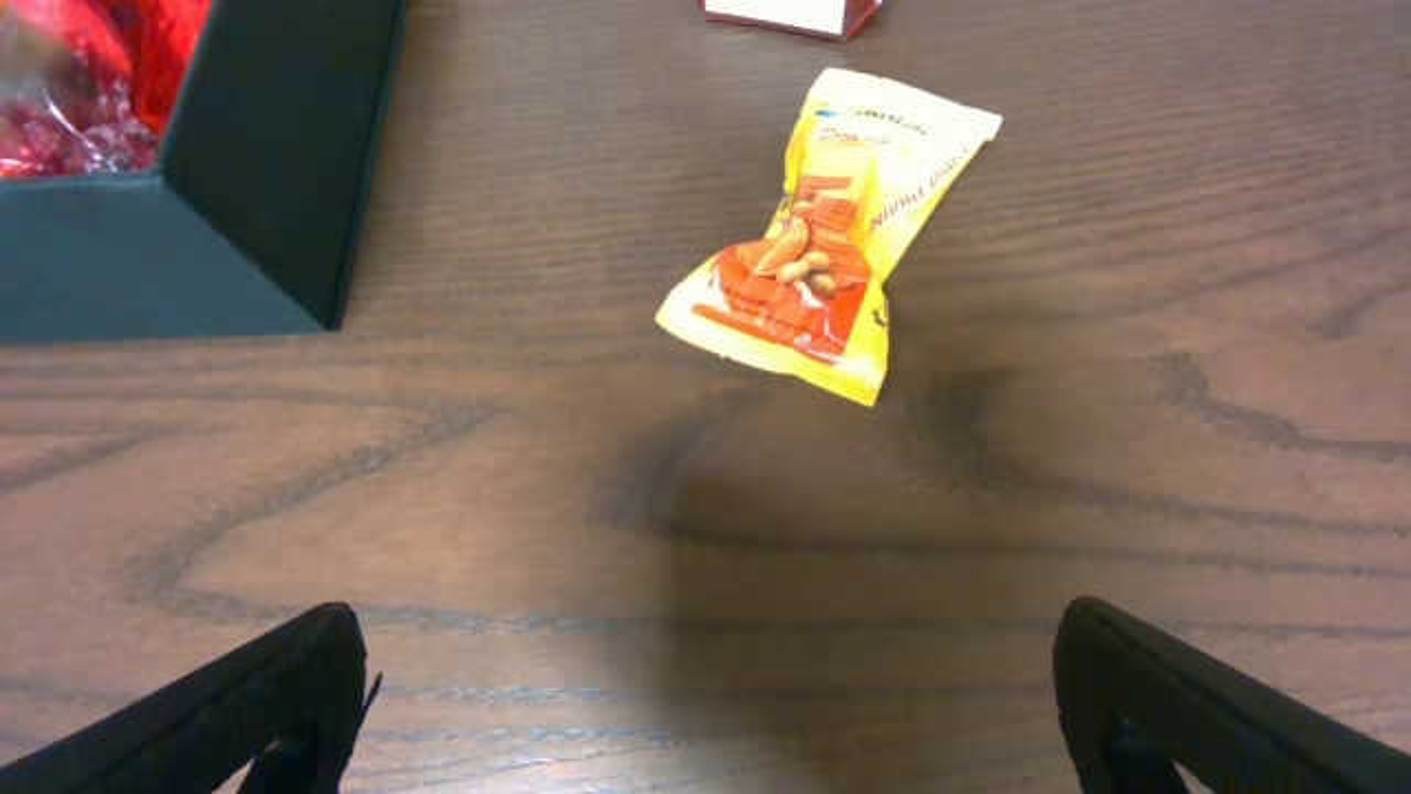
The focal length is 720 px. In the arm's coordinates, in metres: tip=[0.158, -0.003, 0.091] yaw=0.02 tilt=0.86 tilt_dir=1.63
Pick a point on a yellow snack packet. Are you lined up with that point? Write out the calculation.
Yellow snack packet: at (781, 301)
Spot straight below the gripper: (718, 687)
Error right in the picture ≈ 0.018 m
Error up in the picture ≈ 0.097 m
Picture right, in the arm's axes = (cos(yaw), sin(yaw)) = (cos(0.02), sin(0.02)) = (1.000, 0.020)
Picture up, in the arm's axes = (-sin(yaw), cos(yaw)) = (-0.020, 1.000)
Move = error right · picture right + error up · picture up = 0.018 · (1.000, 0.020) + 0.097 · (-0.020, 1.000) = (0.016, 0.097) m
Goal = tip + move = (0.158, -0.003) + (0.016, 0.097) = (0.174, 0.094) m
Length of the move = √(0.016² + 0.097²) = 0.098 m
Lined up (within 0.02 m)? 0.098 ≥ 0.02, so no
